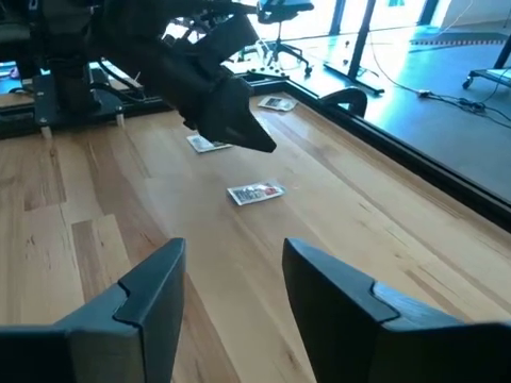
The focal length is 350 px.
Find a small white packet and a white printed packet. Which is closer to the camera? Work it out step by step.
Small white packet: pixel (253, 193), depth ≈ 39.4 cm
White printed packet: pixel (275, 102), depth ≈ 59.6 cm
Comparison: 39.4 < 59.6
Closer: small white packet
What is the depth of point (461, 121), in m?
2.542
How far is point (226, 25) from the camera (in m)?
0.314
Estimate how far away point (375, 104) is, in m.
2.774
